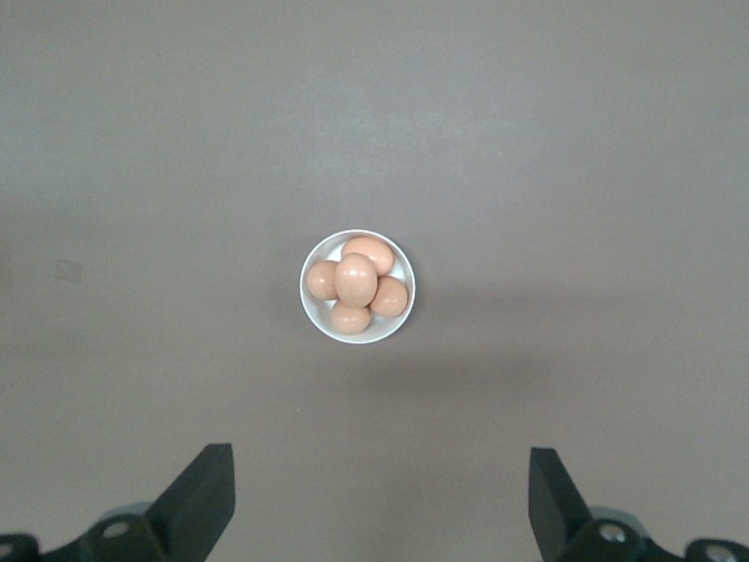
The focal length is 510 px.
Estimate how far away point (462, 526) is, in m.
0.603
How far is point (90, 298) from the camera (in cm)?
56.9
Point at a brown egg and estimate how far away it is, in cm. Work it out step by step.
Pixel: (388, 303)
Edge pixels: (384, 316), (397, 279)
Span in pixels = √((397 - 384)² + (316 - 279)²) = 39 px
True span ≈ 4.0 cm
Depth = focal length × true span / span in pixels = 510 × 4.0 / 39 = 52.3 cm
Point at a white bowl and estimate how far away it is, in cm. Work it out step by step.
Pixel: (319, 310)
Edge pixels: (299, 286), (414, 286)
Span in pixels = 414 - 299 = 115 px
True span ≈ 12.0 cm
Depth = focal length × true span / span in pixels = 510 × 12.0 / 115 = 53.2 cm
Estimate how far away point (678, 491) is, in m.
0.593
